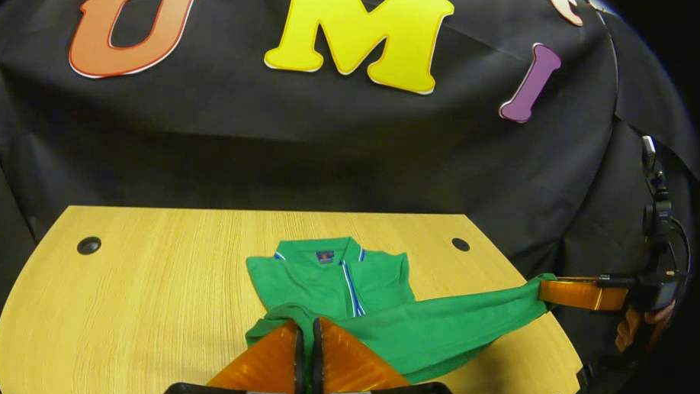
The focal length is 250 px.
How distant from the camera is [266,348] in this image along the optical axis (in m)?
0.092

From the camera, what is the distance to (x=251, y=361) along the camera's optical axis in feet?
0.256

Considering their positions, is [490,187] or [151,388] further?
[490,187]

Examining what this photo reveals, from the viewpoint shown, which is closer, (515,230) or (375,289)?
(375,289)

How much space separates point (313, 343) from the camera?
104 mm

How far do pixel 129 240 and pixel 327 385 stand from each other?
43.1cm

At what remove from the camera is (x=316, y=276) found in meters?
0.328

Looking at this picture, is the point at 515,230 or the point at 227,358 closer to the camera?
the point at 227,358

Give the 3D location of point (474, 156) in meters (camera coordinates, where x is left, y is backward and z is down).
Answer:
(-0.276, -0.483, -0.107)

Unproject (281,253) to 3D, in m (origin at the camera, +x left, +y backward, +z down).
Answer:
(0.104, -0.352, 0.098)

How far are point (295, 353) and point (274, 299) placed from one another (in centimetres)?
21.0

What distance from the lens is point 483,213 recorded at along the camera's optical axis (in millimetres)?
543

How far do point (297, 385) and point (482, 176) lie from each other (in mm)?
564

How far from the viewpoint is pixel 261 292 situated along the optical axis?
0.283 metres

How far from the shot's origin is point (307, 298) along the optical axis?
290 millimetres

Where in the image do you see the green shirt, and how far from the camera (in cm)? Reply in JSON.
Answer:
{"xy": [347, 286], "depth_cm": 32.2}

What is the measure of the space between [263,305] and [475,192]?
1.668 feet

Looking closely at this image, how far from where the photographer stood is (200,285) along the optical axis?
265 mm

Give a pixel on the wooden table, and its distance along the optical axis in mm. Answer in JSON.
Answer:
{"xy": [141, 309], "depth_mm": 198}
